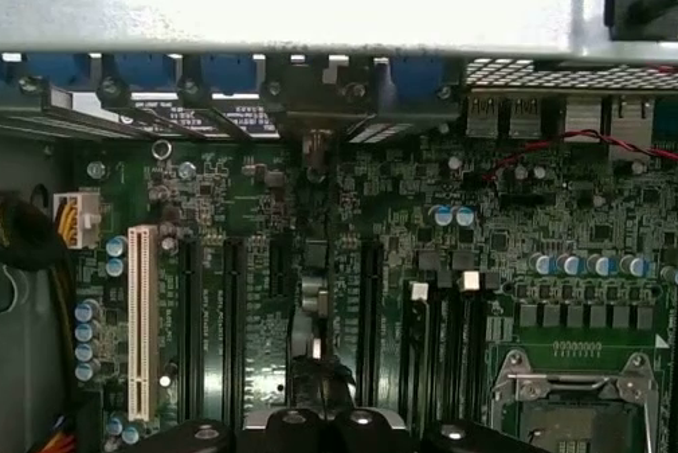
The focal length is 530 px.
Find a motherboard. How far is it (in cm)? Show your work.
Position in the image: (489, 281)
Endpoints: (76, 274), (676, 318)
Apparent size = √((676 - 76)² + (318 - 274)²) = 602 px
True size ≈ 27.4 cm
Depth = focal length · true size / apparent size = 530 · 27.4 / 602 = 24.1 cm
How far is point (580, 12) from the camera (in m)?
0.09
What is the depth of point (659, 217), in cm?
23.5
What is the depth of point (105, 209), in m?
0.24
